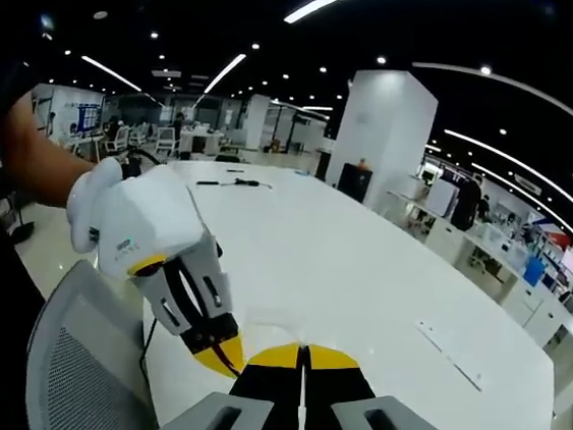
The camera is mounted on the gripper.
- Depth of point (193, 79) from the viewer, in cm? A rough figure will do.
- The camera is 531 cm from point (193, 79).
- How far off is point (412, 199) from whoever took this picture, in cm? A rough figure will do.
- It's roughly 233 cm from the lens.
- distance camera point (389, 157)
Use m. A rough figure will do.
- Maybe 2.51 m.
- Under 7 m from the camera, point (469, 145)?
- Yes.
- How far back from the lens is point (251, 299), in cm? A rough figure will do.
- It's roughly 42 cm from the lens.
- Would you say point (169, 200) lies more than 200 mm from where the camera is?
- No.
